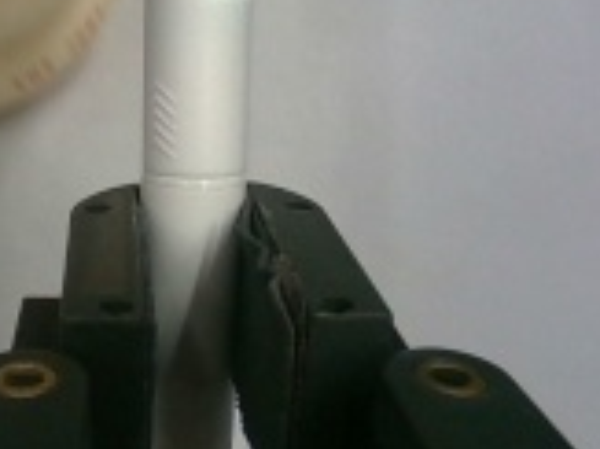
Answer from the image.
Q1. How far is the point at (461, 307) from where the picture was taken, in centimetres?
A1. 23.3 cm

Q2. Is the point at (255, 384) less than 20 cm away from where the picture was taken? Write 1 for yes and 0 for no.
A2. 1

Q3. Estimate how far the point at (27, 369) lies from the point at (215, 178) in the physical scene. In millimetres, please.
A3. 30 mm

